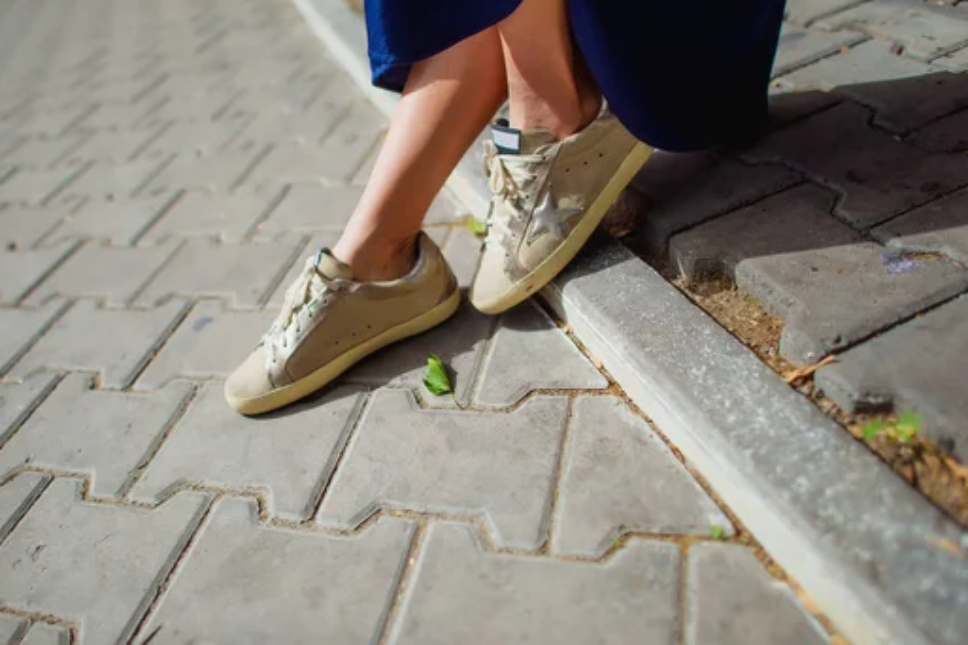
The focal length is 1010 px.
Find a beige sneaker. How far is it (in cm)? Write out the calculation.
Pixel: (338, 327)
Edge pixels: (225, 393), (448, 264)
Apparent size = √((448 − 225)² + (393 − 264)²) = 258 px
Real size ≈ 25.1 cm
Depth = focal length × real size ÷ apparent size = 1010 × 25.1 ÷ 258 = 98.3 cm
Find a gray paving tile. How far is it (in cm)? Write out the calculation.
Pixel: (451, 466)
Edge pixels: (338, 468), (555, 464)
Apparent size = √((555 − 338)² + (468 − 464)²) = 217 px
Real size ≈ 19.1 cm
Depth = focal length × real size ÷ apparent size = 1010 × 19.1 ÷ 217 = 88.9 cm
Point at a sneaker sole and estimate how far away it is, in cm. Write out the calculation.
Pixel: (344, 361)
Edge pixels: (238, 412), (459, 302)
Apparent size = √((459 − 238)² + (412 − 302)²) = 247 px
Real size ≈ 24.2 cm
Depth = focal length × real size ÷ apparent size = 1010 × 24.2 ÷ 247 = 99.0 cm
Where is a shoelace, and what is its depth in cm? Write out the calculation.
Pixel: (506, 185)
Edge pixels: (495, 240), (514, 155)
Apparent size = √((514 − 495)² + (240 − 155)²) = 87 px
Real size ≈ 8.5 cm
Depth = focal length × real size ÷ apparent size = 1010 × 8.5 ÷ 87 = 98.7 cm
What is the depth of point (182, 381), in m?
1.070
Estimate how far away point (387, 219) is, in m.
1.001
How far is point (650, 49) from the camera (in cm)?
95.7
